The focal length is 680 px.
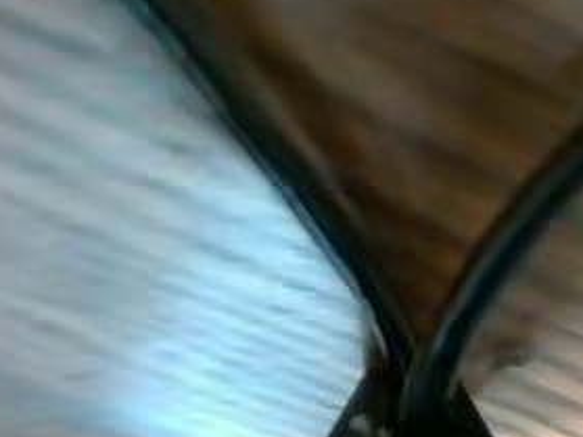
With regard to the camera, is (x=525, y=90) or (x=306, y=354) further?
(x=306, y=354)

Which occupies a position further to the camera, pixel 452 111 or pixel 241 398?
pixel 241 398

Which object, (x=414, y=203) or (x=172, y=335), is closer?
(x=414, y=203)

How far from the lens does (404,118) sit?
66 mm

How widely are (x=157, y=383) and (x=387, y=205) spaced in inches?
1.89

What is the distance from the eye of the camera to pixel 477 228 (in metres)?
0.074

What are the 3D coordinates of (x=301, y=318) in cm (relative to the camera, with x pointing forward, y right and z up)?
(8.9, 0.2, -1.3)

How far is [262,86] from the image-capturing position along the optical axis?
6.6cm

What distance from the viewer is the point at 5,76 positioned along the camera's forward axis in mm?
71

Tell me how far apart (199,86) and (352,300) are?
0.108ft

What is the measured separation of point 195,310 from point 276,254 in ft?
0.051

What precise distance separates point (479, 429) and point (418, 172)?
0.029 m

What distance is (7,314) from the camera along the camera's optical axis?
97 mm

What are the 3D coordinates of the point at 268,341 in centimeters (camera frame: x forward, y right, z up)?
(9.3, -0.3, -1.6)

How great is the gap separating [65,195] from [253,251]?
0.021m

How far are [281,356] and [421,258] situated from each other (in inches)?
1.06

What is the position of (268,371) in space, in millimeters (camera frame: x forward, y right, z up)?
(97, -3, -21)

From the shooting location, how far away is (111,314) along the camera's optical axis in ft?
0.308

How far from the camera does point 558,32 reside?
5.6cm

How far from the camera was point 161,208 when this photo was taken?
7.9cm

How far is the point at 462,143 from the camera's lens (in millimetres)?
66
